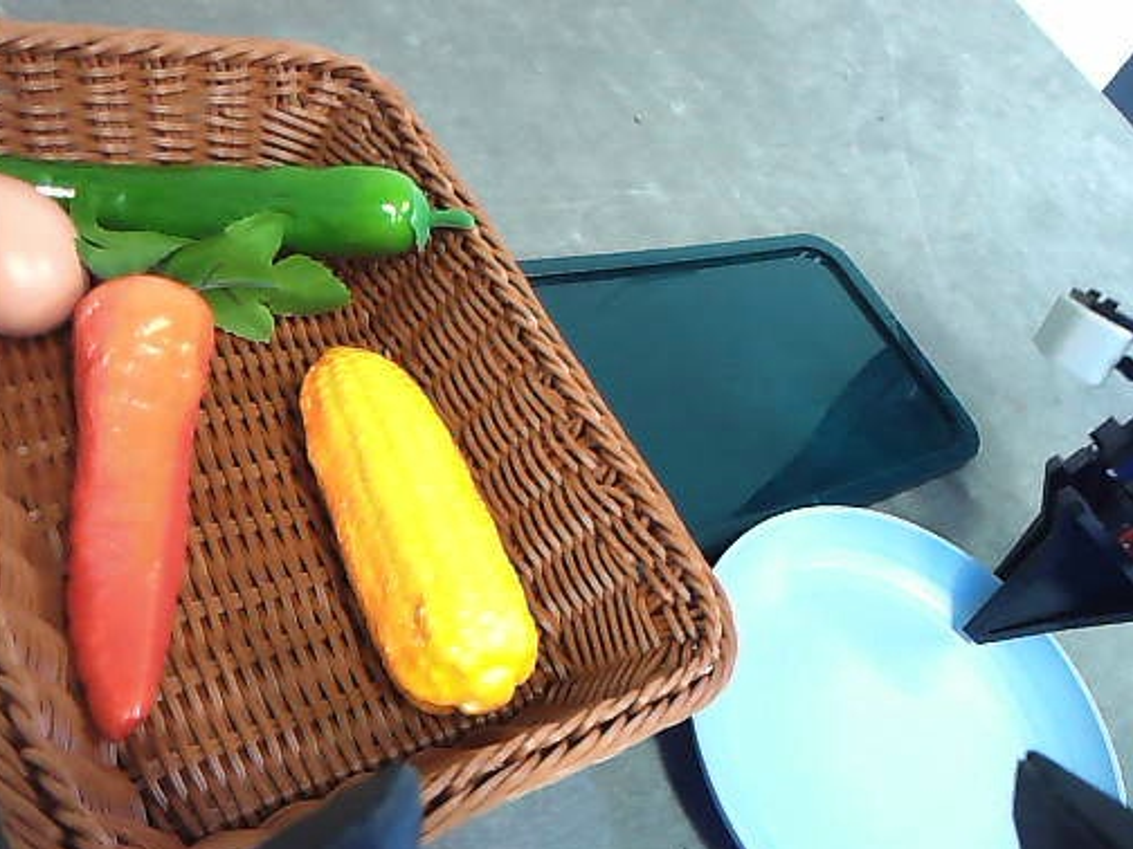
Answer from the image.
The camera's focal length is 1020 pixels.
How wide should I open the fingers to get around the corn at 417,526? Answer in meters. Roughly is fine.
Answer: Roughly 0.05 m.
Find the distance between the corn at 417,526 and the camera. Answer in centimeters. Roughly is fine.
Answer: Roughly 30 cm.
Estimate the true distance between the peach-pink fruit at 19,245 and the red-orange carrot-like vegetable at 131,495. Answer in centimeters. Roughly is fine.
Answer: Roughly 9 cm.
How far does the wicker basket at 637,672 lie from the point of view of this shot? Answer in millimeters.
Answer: Roughly 319 mm.
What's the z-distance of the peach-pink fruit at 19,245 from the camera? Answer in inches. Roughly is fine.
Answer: Roughly 12 in.
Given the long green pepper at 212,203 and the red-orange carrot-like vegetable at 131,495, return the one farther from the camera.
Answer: The long green pepper.
